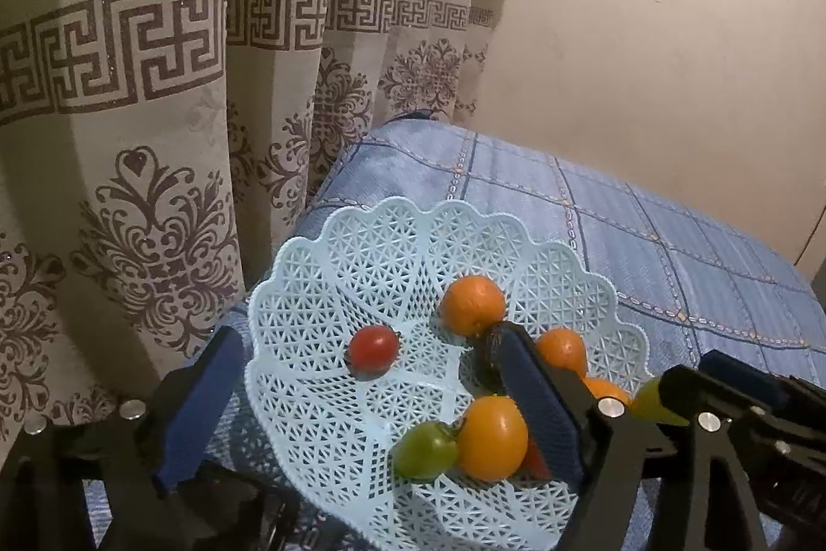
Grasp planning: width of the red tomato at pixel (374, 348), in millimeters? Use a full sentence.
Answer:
The real width of the red tomato at pixel (374, 348) is roughly 27 mm.
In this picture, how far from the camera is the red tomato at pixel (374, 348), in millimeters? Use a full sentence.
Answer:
The red tomato at pixel (374, 348) is at a depth of 192 mm.
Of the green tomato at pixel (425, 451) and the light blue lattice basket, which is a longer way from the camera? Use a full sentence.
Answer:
Of the green tomato at pixel (425, 451) and the light blue lattice basket, the one sitting further away is the light blue lattice basket.
